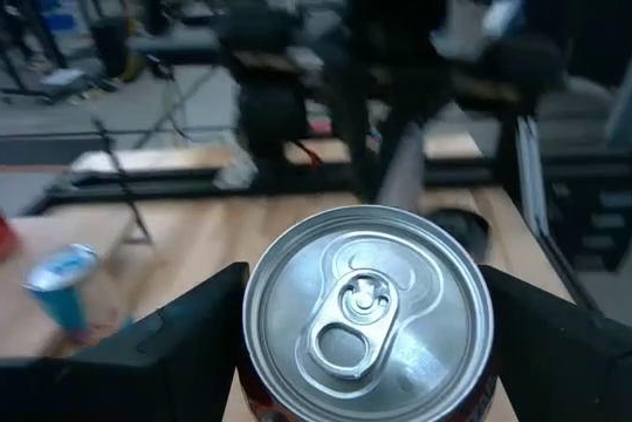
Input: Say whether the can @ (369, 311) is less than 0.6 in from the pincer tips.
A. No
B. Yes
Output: A
